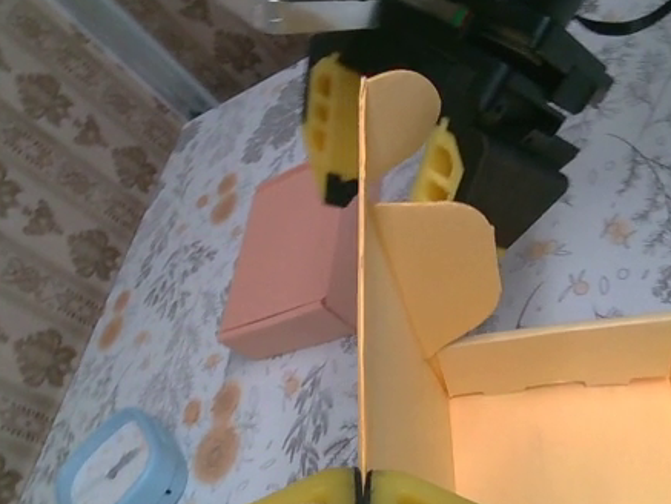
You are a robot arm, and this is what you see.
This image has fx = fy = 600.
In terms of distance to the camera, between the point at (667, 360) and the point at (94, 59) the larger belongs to the point at (94, 59).
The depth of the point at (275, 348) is 44.2 centimeters.
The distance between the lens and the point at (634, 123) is 36.5 centimeters.
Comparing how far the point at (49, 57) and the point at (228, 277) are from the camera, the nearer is the point at (228, 277).
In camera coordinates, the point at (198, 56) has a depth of 84.9 centimeters.
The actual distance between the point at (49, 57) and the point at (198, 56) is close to 19.1 centimeters.
